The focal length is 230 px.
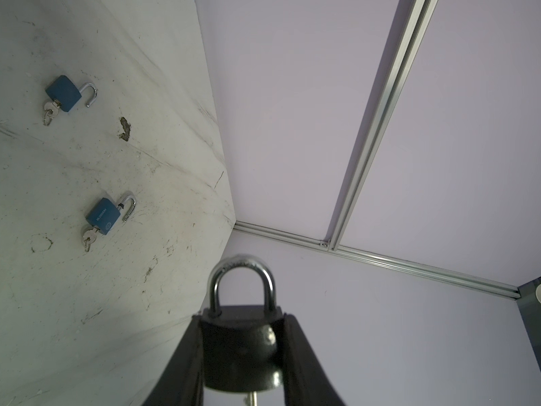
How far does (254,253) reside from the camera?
2.963 ft

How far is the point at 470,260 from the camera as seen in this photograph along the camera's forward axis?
30.33 inches

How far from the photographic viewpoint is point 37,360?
9.49 inches

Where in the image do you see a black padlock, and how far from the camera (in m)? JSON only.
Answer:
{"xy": [239, 351], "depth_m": 0.084}

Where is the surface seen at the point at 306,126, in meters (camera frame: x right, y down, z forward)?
(0.084, -0.178, 0.578)

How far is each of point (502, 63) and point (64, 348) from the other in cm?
75.9

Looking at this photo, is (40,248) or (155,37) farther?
(155,37)

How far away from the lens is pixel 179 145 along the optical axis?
446mm

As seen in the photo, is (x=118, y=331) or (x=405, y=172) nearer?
(x=118, y=331)

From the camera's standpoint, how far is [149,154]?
0.367 m

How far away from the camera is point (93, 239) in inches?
11.19

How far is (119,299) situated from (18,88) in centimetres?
30.4

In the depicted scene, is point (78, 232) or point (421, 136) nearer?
point (78, 232)

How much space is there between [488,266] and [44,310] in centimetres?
106.2

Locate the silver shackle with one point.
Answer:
(242,277)

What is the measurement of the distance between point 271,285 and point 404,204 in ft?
2.236

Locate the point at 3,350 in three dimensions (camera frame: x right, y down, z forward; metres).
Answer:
(-0.274, 0.142, 0.206)

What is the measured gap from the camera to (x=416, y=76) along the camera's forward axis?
0.443 metres

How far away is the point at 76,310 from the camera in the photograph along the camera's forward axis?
0.281m
